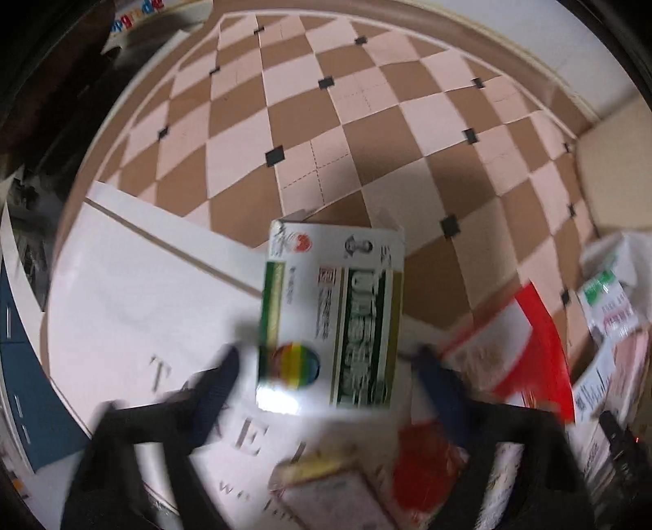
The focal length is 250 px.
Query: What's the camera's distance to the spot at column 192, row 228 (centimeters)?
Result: about 14.7 cm
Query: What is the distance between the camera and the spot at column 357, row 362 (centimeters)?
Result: about 10.9 cm
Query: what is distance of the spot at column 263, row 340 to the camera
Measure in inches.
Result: about 4.4 in
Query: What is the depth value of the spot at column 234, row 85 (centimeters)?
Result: about 16.0 cm
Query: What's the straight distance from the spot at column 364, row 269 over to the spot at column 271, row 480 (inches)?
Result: about 6.0 in
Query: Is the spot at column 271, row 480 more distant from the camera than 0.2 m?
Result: no
